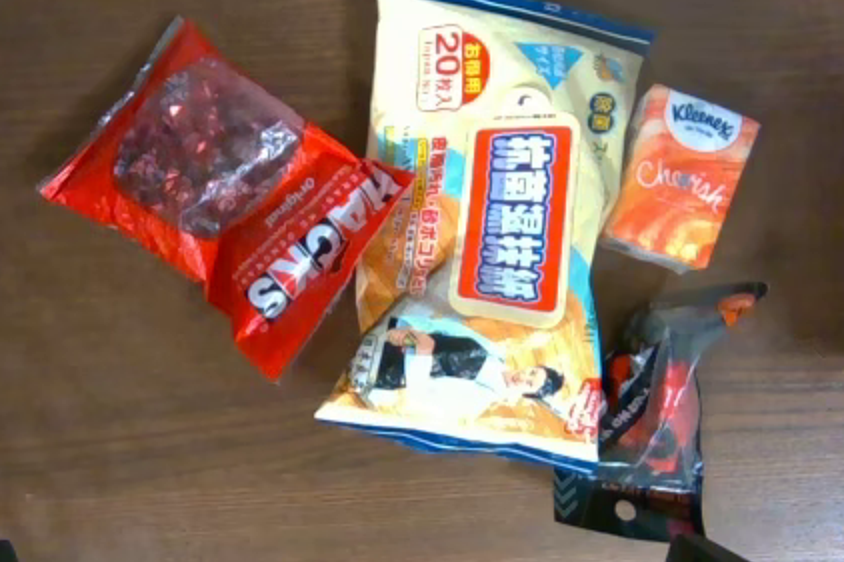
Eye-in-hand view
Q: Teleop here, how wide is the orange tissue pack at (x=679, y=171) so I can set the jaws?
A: 0.051 m
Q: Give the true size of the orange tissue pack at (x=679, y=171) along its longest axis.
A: 0.078 m
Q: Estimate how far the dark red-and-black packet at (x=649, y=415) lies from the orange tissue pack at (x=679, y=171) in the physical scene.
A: 0.114 m
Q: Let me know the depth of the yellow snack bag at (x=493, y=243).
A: 0.292 m
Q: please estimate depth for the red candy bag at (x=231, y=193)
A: 0.303 m
